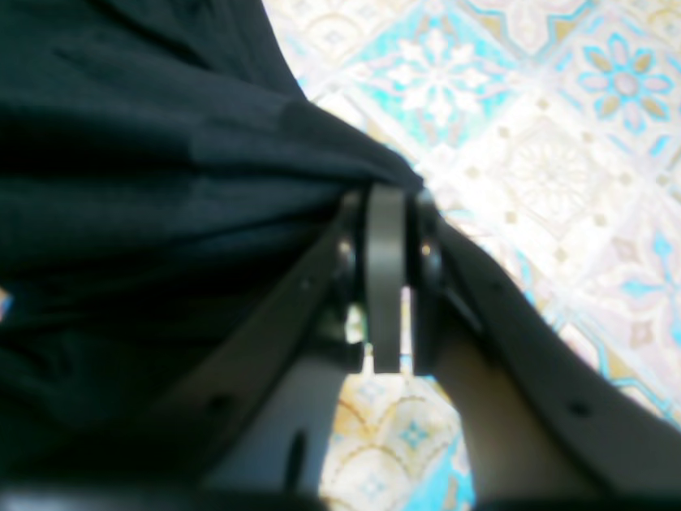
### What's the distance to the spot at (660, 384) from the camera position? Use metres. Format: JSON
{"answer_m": 0.211}

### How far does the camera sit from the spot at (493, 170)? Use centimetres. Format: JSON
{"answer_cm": 24.2}

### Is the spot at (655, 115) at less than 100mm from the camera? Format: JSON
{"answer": false}

